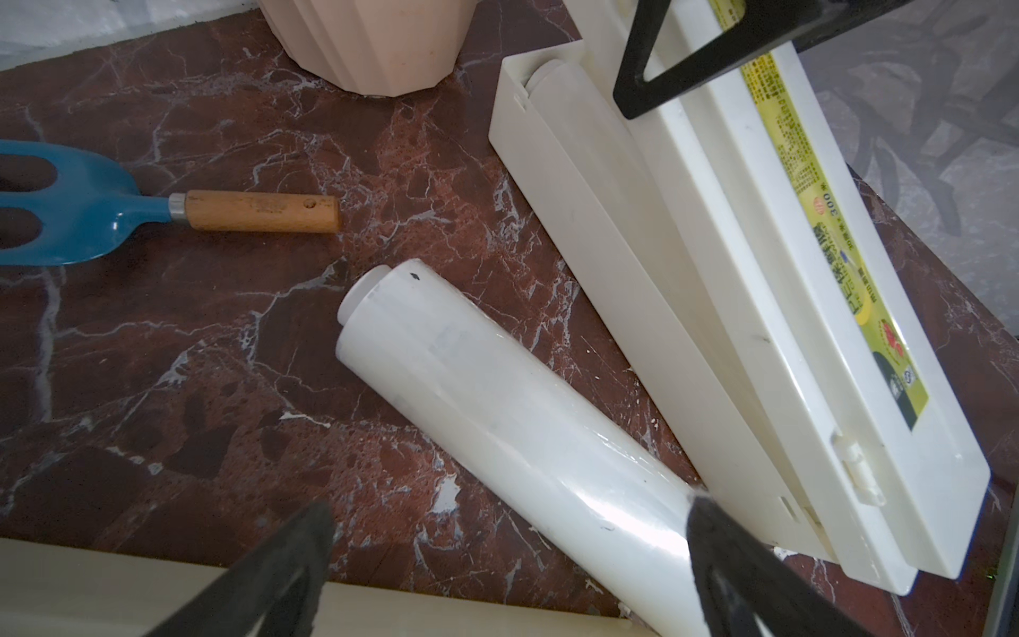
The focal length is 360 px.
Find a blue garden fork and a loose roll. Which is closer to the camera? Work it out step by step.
Blue garden fork: at (110, 210), depth ~ 19.5 cm
Loose roll: at (497, 407), depth ~ 17.3 cm
Comparison: 17.3 < 19.5
Answer: loose roll
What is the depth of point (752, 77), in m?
0.158
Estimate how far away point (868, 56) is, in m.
0.426
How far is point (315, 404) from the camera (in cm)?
20.8
